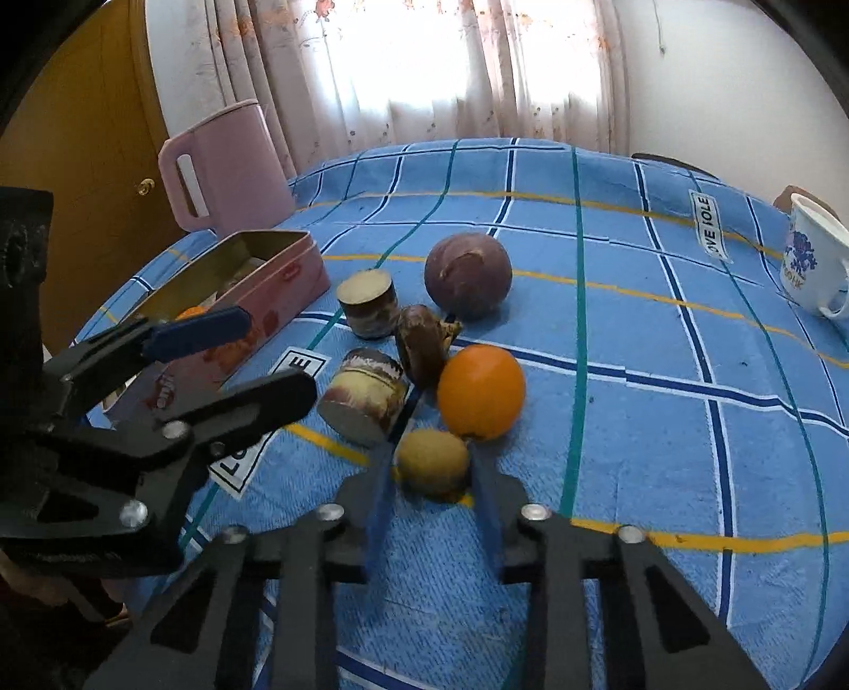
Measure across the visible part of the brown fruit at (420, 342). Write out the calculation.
Physical span ≈ 3.1 cm
Edges: (406, 375), (434, 313)
Span in pixels = √((434 - 406)² + (375 - 313)²) = 68 px
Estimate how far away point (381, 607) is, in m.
0.089
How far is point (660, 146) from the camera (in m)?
1.421
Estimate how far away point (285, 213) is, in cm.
43.4
